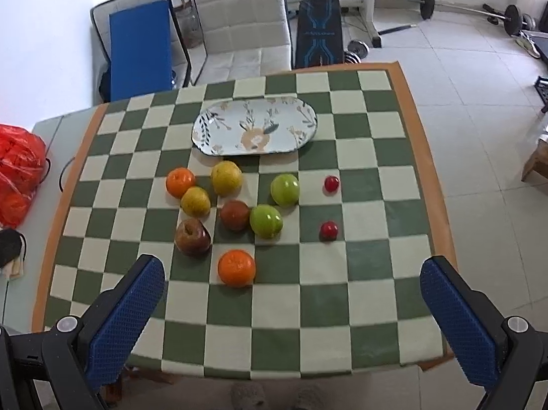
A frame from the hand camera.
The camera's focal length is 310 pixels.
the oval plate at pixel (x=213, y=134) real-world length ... 27.8 centimetres.
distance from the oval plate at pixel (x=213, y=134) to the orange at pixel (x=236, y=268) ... 32.2 centimetres.
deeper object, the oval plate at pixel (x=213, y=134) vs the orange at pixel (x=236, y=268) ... The oval plate.
